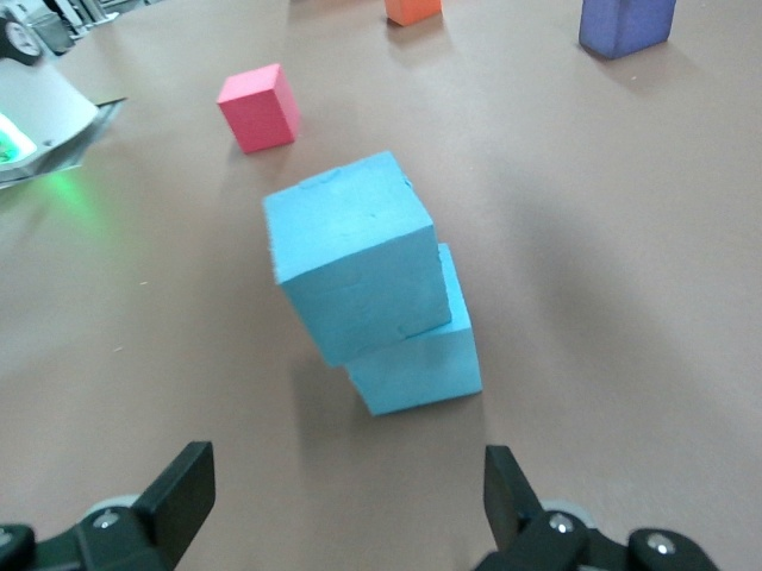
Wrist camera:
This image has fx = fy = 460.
Input: What's the minimum gripper opening that fits around the blue block near (x=353, y=238)? A rough figure will do. Reply in plain English.
Output: Looks like 60mm.
Input: How far from the camera would you say the blue block near (x=353, y=238) is? A rough figure will do. Reply in plain English.
Output: 176mm, roughly.
